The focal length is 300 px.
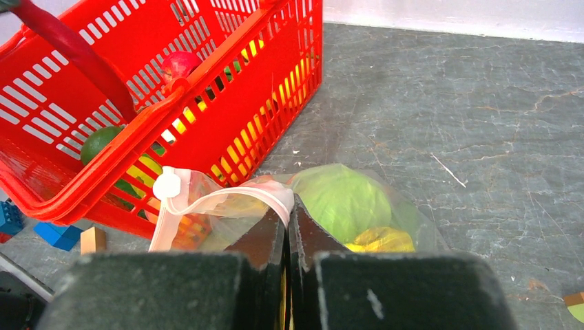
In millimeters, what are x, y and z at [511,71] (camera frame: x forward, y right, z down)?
(496, 371, -159)

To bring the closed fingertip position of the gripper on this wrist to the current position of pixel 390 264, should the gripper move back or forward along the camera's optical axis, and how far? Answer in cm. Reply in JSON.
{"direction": "back", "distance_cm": 11.6}

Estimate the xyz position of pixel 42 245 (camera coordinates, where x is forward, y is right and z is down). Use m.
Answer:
(0.503, -0.423, 0.136)

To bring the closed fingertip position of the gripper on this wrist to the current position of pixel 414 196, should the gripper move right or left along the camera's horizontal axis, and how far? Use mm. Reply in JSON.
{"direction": "right", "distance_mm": 176}

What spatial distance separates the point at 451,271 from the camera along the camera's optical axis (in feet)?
0.107

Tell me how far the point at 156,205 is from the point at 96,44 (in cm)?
31.4

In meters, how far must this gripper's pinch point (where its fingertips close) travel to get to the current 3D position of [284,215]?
0.037

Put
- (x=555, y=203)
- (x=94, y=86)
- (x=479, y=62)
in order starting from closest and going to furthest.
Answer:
1. (x=555, y=203)
2. (x=94, y=86)
3. (x=479, y=62)

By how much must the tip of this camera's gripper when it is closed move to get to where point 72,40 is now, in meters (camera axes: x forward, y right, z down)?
(0.095, -0.179, -0.121)

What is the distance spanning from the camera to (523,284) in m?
0.334

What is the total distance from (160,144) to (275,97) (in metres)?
0.199

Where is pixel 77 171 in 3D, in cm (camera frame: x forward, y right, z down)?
(45.5, -32.8, 0.8)

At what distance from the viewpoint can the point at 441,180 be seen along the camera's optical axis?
1.379ft

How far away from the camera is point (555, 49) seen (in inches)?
19.74

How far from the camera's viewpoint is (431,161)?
17.27 inches

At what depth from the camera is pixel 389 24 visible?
0.627 meters

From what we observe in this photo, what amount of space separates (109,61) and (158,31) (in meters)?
0.104

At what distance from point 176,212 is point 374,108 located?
422 millimetres

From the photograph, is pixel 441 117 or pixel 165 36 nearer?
pixel 441 117

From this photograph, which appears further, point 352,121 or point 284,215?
point 352,121

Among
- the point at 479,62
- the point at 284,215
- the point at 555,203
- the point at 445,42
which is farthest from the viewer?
the point at 445,42

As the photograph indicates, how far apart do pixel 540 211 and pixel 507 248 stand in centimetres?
6.9

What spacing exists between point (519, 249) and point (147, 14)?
2.139ft

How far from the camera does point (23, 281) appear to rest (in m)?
0.468

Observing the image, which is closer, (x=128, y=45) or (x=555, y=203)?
(x=555, y=203)

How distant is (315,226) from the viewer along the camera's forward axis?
0.100 metres

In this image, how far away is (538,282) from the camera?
0.333 metres
